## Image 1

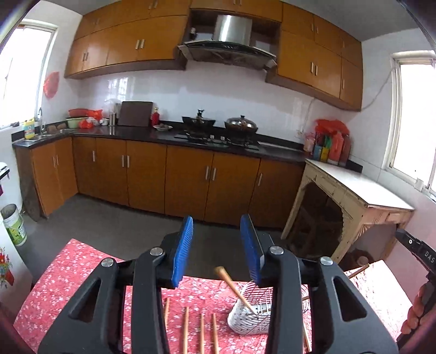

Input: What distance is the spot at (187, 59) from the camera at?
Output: 1.47 m.
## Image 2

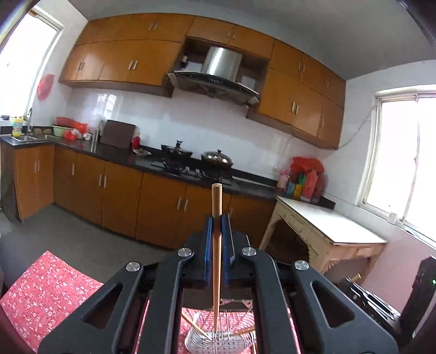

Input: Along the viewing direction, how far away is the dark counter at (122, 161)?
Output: 1.25 m.
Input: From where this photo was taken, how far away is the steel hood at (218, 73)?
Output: 1.38 m.
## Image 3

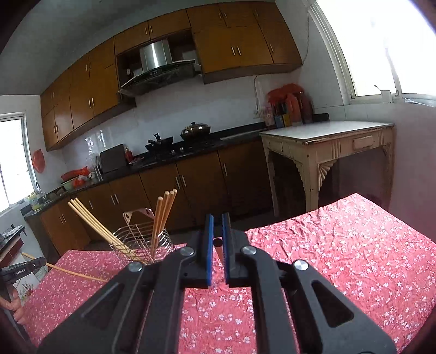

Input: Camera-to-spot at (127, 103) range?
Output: 1.55 m.
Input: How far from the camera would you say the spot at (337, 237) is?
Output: 0.31 m.
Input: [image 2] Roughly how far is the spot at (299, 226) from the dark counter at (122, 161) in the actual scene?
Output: 1.42 m.
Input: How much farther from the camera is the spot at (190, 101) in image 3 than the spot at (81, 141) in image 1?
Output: 0.55 m.
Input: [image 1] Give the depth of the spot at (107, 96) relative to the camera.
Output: 1.60 m.
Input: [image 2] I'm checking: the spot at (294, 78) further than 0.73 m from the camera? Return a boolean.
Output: True
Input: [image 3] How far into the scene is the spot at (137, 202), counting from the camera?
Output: 1.49 m.
